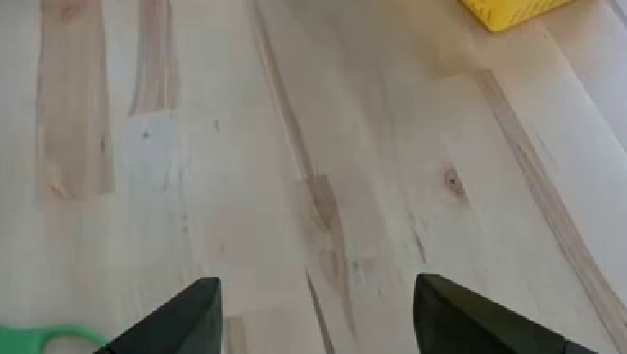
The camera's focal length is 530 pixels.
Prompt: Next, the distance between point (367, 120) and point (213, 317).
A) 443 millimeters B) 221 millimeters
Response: B

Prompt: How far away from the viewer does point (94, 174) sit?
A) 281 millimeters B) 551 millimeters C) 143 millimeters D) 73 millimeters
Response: A

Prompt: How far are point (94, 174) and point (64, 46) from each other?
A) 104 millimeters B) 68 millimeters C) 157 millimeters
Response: A

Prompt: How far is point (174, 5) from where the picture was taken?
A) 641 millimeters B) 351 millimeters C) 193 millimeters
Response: B

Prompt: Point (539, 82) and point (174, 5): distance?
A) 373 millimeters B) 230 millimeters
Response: B

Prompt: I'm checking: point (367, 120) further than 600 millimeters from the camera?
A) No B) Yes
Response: A

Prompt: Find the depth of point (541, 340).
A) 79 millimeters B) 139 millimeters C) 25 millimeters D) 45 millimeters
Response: A

